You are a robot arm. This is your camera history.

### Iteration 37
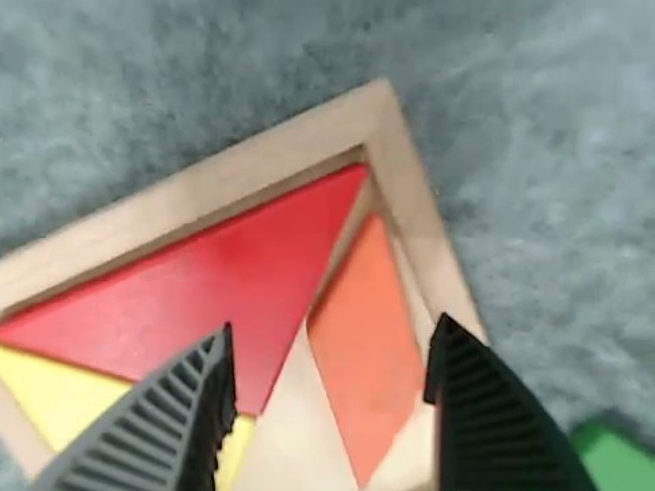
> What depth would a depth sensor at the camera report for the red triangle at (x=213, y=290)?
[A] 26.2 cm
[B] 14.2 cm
[B]

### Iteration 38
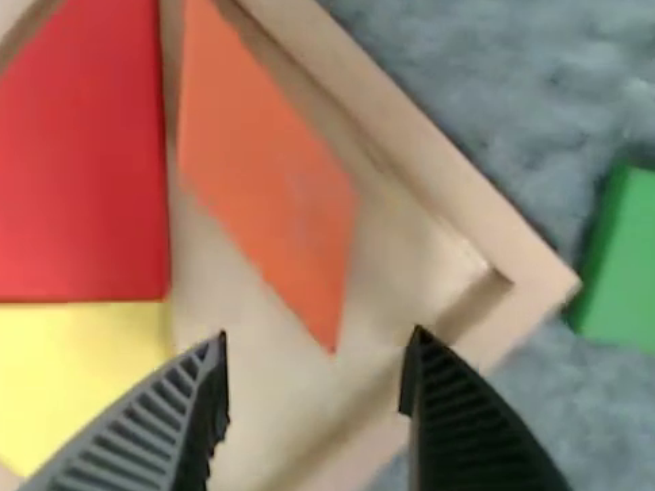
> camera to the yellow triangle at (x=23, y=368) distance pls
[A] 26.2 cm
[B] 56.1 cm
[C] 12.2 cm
[C]
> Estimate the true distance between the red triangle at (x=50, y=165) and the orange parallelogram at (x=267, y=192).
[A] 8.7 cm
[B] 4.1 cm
[B]

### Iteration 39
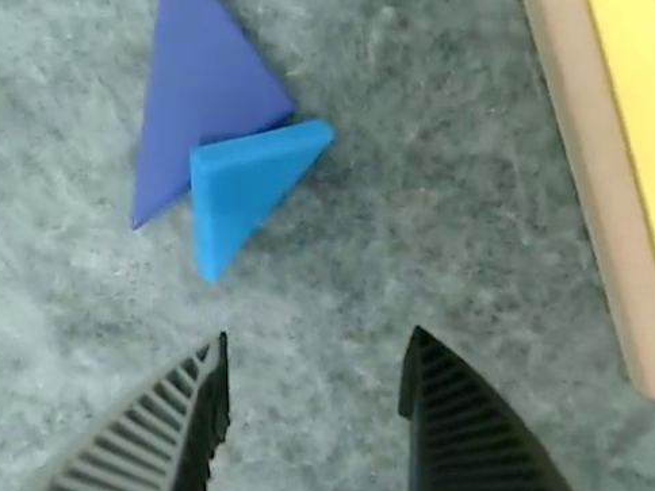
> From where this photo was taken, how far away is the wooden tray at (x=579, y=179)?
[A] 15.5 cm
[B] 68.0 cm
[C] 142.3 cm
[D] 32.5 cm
[A]
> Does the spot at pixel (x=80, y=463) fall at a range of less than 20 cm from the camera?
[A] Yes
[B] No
[A]
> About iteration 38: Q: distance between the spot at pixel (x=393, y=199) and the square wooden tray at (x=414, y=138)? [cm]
1.4 cm
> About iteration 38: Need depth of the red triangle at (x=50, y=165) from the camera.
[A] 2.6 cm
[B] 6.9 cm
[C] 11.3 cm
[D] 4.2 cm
[C]
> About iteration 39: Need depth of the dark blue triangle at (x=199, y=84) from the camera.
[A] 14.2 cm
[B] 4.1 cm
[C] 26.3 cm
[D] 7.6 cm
[A]
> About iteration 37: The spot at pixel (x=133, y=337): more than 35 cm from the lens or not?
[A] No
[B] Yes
[A]
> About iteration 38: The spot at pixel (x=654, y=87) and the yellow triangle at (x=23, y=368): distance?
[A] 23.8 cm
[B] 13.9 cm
[B]
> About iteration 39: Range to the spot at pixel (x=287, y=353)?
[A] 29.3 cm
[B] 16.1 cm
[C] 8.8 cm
[B]
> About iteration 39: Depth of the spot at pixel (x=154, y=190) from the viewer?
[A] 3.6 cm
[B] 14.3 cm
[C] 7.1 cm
[B]
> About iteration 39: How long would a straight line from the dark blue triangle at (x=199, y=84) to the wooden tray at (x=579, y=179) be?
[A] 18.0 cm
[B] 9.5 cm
[B]
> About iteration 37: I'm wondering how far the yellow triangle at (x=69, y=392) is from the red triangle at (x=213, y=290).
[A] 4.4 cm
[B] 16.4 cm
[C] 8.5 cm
[A]
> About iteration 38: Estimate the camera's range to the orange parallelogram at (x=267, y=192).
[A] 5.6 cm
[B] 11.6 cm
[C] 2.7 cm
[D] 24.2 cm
[B]
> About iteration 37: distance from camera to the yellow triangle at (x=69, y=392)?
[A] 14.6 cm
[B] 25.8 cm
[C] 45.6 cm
[A]
